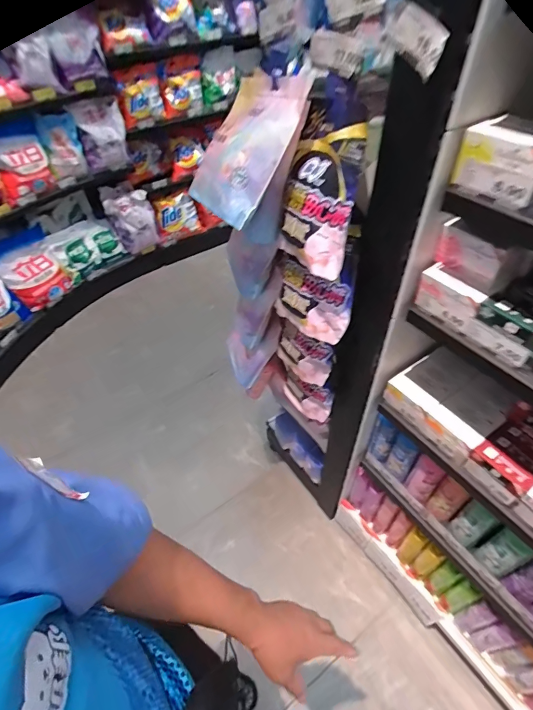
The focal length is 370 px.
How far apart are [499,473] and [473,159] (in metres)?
0.51

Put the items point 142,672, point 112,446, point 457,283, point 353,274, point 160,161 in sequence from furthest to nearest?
point 160,161
point 112,446
point 353,274
point 457,283
point 142,672

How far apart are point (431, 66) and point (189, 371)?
1570mm

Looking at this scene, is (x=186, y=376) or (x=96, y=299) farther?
(x=96, y=299)

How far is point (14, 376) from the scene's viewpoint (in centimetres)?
167.5

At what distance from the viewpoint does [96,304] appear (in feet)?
6.66

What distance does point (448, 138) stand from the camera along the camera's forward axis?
451 millimetres

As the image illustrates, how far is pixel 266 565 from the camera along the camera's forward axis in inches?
49.98

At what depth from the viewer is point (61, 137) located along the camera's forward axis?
1666mm

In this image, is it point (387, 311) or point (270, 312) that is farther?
point (270, 312)

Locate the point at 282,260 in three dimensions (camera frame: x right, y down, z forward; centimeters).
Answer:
(3.1, -18.8, 74.4)

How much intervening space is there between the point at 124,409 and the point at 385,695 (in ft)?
4.63

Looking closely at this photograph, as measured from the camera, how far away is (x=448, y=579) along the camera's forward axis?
38.06 inches

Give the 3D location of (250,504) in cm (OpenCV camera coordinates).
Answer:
(-6.0, 55.6, 139.0)

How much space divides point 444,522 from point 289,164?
0.85 meters

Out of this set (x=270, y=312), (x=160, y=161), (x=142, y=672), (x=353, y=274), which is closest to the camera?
(x=142, y=672)

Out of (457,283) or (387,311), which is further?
(387,311)

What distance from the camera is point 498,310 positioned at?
0.52m

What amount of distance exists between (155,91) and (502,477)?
1966mm

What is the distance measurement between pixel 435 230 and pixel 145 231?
181.9 centimetres

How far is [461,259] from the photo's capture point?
0.56 m

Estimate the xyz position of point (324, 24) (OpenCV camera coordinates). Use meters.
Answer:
(0.077, -0.436, 0.494)

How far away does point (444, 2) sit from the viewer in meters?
0.37
